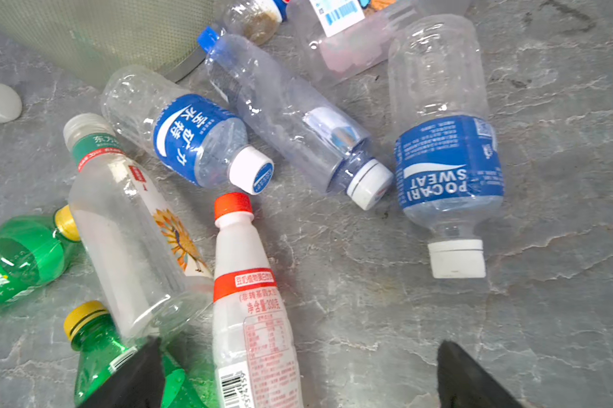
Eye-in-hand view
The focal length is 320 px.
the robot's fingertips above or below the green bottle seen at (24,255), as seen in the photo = below
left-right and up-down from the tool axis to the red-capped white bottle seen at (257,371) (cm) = left: 2.3, down: 9.7
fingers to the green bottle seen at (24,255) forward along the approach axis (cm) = 15.2
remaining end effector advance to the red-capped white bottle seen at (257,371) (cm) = 6.2
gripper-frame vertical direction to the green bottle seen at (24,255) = down
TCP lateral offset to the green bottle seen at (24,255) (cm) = left: 22.7
